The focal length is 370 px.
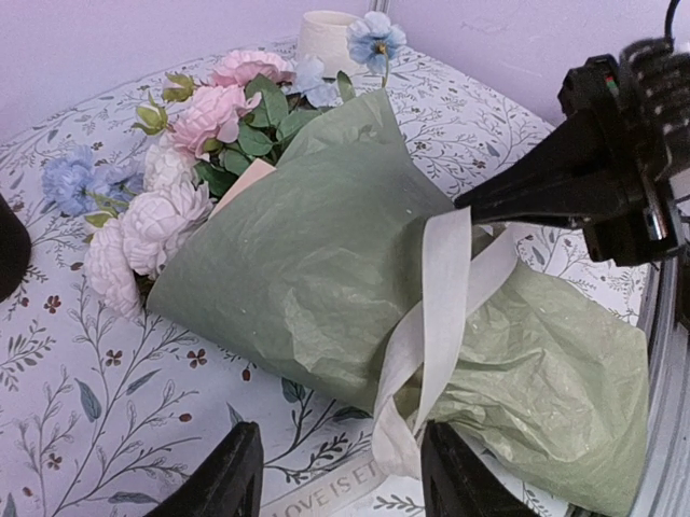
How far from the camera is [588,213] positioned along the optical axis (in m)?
0.129

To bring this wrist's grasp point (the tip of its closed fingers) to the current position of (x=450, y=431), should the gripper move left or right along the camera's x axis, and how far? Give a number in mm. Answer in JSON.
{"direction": "right", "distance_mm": 27}

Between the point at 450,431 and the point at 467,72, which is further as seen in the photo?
the point at 467,72

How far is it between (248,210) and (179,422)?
0.139m

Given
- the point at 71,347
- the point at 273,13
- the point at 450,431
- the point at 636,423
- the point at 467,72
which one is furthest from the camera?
the point at 467,72

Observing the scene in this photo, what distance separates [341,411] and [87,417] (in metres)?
0.169

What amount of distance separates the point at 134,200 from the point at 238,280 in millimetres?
90

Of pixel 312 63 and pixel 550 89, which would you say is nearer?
pixel 312 63

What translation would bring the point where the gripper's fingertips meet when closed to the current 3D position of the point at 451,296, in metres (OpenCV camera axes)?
(0.051, -0.032, 0.074)

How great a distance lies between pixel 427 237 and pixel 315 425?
134mm

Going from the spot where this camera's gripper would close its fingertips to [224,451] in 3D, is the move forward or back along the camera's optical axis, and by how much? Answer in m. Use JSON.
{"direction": "back", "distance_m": 0.019}

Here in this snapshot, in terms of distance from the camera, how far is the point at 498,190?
0.156 metres

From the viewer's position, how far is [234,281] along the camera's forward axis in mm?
179

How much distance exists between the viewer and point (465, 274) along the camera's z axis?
169 millimetres

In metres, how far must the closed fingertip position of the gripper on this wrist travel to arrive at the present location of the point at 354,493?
0.130

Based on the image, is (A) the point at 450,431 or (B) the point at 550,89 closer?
(A) the point at 450,431

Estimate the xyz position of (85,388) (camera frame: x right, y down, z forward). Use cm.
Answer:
(-17.3, 9.1, 19.6)

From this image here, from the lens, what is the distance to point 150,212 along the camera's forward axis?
0.619 feet

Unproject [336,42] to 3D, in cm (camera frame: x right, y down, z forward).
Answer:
(-0.7, -29.5, 45.5)

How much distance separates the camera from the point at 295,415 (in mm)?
214

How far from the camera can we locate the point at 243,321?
18.1 centimetres

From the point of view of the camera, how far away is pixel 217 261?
0.594 ft

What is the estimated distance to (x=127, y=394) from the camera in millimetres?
201

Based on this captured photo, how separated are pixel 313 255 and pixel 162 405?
14.0 centimetres

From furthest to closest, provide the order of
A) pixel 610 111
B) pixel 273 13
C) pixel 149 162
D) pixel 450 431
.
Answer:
pixel 273 13, pixel 149 162, pixel 610 111, pixel 450 431

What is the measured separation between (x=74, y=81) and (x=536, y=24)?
0.757 m

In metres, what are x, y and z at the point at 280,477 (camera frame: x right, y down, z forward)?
(-0.036, 0.132, 0.187)
